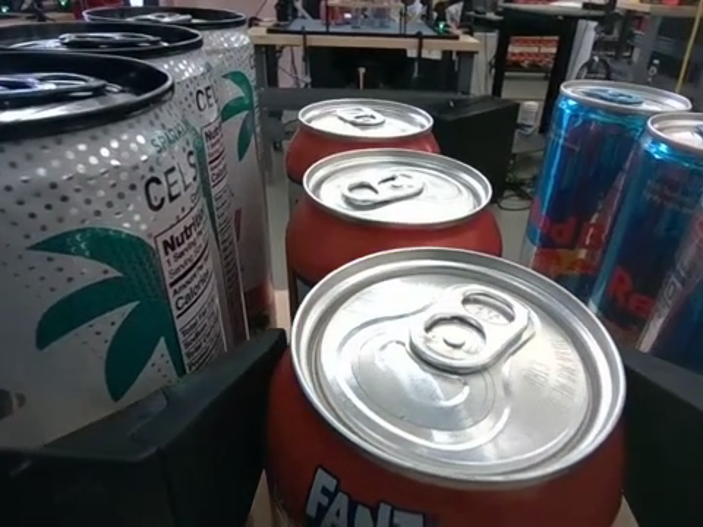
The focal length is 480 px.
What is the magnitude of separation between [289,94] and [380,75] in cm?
54.7

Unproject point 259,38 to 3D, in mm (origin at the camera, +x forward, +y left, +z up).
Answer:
(2499, 469, 1163)

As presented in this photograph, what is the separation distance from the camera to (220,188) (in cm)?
14.8

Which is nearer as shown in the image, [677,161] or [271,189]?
[677,161]

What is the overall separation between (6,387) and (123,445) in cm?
3.2

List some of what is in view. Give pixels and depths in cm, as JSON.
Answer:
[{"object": "orange can", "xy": [457, 395], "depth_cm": 7.1}]

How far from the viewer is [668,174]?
0.456ft

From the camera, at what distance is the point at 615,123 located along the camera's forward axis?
17.2cm

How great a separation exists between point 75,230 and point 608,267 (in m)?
0.170

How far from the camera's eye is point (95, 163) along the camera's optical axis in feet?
0.231

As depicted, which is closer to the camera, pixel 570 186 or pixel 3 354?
pixel 3 354

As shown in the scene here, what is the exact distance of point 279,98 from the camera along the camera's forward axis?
278.8cm

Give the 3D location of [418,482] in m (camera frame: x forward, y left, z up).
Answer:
(0.062, -0.009, -0.029)

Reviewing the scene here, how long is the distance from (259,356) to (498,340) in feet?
0.143

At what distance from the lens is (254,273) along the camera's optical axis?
21.9 centimetres

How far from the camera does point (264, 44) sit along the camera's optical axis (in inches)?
102.16

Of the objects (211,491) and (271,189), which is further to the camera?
(271,189)

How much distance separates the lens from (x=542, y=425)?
0.068 m
